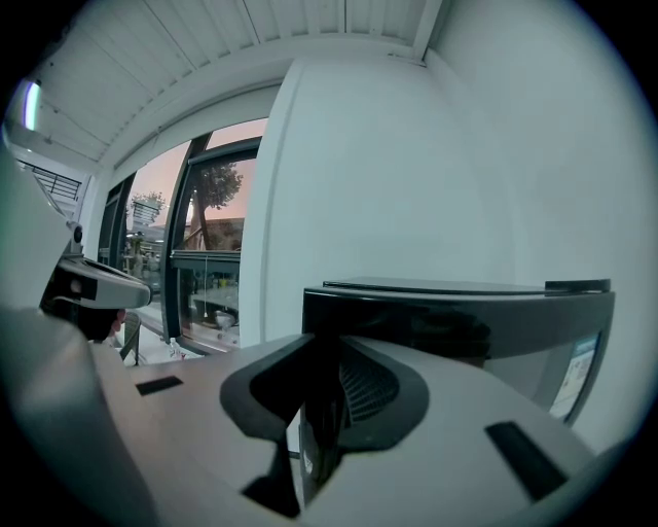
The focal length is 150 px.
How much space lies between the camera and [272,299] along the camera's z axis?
55.1 centimetres

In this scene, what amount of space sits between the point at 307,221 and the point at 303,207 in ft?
0.198

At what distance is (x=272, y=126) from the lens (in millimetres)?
593

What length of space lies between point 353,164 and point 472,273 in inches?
24.86

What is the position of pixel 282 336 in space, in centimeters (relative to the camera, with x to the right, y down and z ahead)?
(-17.9, 28.4, 53.4)

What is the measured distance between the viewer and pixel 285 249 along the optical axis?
1.829 feet

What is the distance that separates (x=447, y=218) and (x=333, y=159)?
1.652 ft

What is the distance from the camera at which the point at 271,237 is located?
22.34 inches

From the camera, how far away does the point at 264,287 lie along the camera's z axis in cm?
55.6

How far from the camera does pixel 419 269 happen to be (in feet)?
1.638

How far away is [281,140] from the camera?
587 millimetres

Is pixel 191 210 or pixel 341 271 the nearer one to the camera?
pixel 341 271

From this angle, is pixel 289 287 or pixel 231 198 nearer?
pixel 289 287

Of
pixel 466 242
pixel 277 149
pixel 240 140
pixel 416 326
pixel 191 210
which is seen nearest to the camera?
pixel 416 326

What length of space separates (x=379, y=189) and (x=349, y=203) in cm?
12.8

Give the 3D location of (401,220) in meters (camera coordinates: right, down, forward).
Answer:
(0.255, -0.141, 0.517)

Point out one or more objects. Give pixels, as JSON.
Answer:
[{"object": "small black fridge", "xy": [452, 309]}, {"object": "fridge door", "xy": [316, 436]}]

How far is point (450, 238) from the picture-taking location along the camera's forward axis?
1.619 feet
